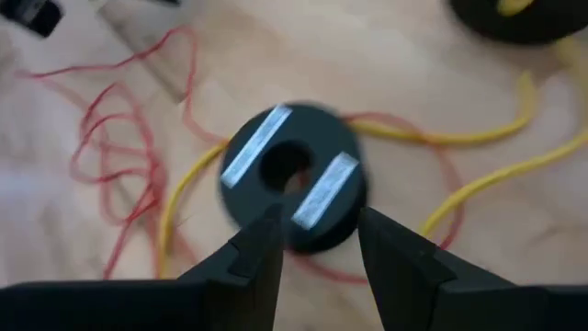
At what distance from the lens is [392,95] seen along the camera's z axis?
0.549 ft

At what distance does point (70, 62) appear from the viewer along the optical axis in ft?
0.959

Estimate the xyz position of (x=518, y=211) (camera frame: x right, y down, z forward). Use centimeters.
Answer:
(9.6, 1.9, 12.7)

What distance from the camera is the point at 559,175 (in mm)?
127

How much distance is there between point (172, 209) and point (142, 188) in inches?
1.31

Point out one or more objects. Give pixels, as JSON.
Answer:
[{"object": "yellow cord", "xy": [441, 138]}, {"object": "round black spool", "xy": [293, 176]}]

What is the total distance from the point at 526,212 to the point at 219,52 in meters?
0.217

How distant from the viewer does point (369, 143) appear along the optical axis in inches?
6.32

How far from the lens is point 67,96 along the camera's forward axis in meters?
0.271

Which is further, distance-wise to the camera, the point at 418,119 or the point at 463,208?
the point at 418,119

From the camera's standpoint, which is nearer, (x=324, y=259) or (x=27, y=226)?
(x=324, y=259)

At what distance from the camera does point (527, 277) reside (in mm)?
117

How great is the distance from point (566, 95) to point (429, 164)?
7.0 cm

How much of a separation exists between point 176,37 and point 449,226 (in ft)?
0.821

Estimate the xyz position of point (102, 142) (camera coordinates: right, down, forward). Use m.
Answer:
(-0.151, -0.019, 0.231)

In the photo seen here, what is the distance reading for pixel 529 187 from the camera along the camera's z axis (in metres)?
0.129

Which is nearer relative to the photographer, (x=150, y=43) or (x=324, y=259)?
(x=324, y=259)

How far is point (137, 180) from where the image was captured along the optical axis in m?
0.204
